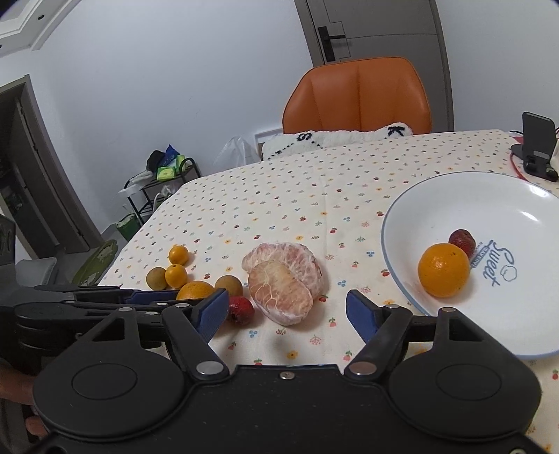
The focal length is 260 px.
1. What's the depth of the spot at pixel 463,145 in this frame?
14.1 inches
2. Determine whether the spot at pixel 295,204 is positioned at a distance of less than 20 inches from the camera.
yes
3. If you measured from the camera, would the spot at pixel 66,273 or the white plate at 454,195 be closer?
the white plate at 454,195
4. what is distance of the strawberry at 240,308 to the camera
7.7 inches
